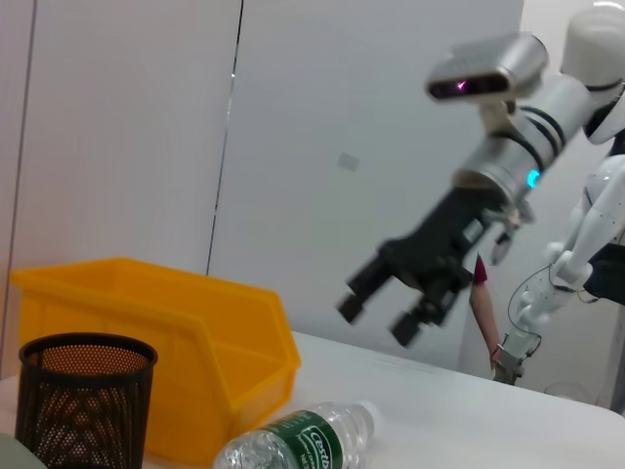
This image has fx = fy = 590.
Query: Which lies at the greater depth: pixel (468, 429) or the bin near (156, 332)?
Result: It would be pixel (468, 429).
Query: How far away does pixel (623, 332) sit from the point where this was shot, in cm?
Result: Pixel (623, 332) sits about 205.2 centimetres away.
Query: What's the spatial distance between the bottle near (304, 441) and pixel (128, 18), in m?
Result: That's roughly 0.485 metres.
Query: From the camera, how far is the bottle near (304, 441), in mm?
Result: Roughly 415 millimetres.
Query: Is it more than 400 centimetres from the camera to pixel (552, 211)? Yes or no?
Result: no
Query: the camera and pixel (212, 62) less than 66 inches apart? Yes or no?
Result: yes
